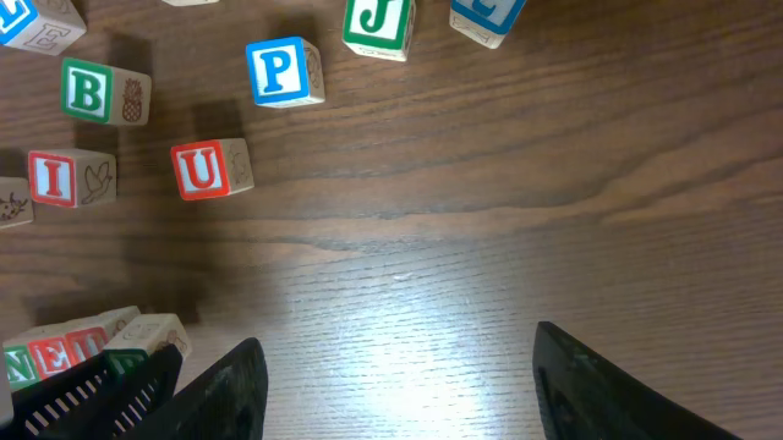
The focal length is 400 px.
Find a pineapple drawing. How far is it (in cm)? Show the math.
Location: (131, 108)
Endpoints: (132, 80), (132, 121)
Apparent size = 121 - 80 = 41 px
Physical size: about 2.4 cm
Depth = focal length * physical size / apparent size = 400 * 2.4 / 41 = 23.4 cm
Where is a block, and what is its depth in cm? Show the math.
Location: (284, 60)
Endpoints: (280, 39), (290, 106)
Apparent size = sqrt((290 - 280)^2 + (106 - 39)^2) = 68 px
Physical size: about 3.2 cm
Depth = focal length * physical size / apparent size = 400 * 3.2 / 68 = 18.8 cm
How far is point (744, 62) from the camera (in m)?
0.197
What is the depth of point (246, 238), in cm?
25.2
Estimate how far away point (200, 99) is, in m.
0.237
